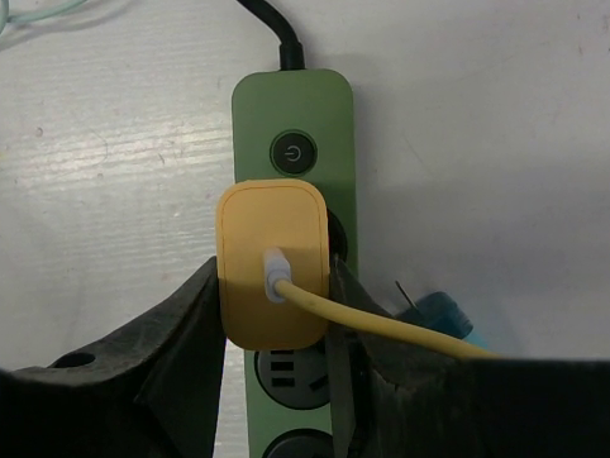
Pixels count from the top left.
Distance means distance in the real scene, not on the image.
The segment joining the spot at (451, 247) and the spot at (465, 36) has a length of eighty-nine millimetres.
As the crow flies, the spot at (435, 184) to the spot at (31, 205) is one hundred eighty millimetres.
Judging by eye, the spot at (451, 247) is two hundred fourteen millimetres from the camera.
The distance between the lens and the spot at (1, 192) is two hundred twenty-one millimetres.
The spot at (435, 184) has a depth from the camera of two hundred eleven millimetres.
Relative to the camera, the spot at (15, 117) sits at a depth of two hundred seventeen millimetres.
